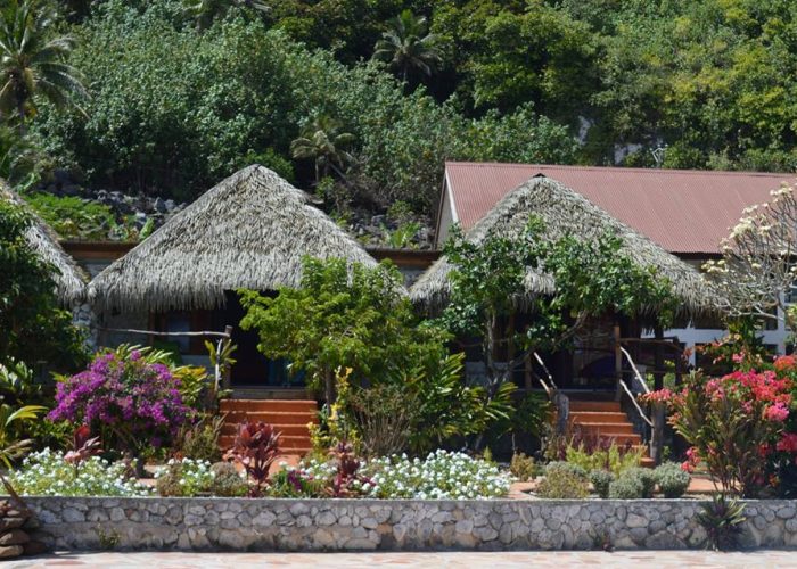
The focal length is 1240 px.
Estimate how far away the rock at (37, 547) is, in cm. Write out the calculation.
Edges: (22, 550), (49, 547)
Actual size ≈ 24.9 cm
Size in the image = √((49 - 22)² + (550 - 547)²) = 27 px
Distance = focal length · actual size / size in the image = 1240 · 24.9 / 27 = 1143.6 cm
